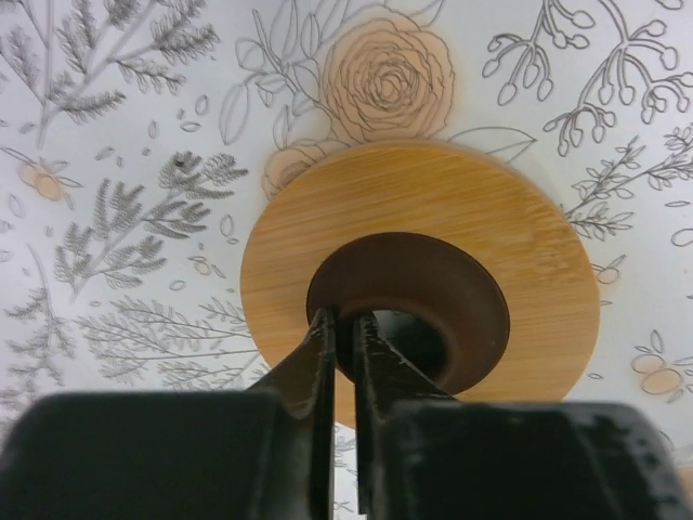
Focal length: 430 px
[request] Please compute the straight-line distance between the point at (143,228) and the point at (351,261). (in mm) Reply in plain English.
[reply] Measured point to point, the point at (143,228) and the point at (351,261) are 88 millimetres apart.
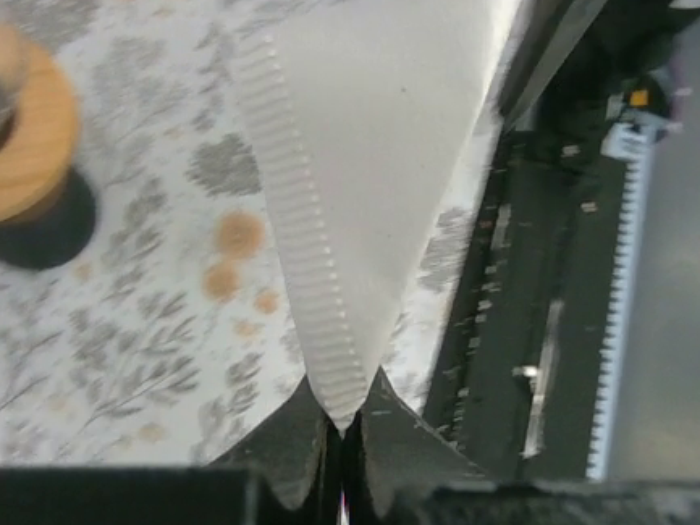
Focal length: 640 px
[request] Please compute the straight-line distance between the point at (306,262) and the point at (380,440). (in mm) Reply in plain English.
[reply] Measured point to point, the point at (306,262) and the point at (380,440) are 30 millimetres apart.
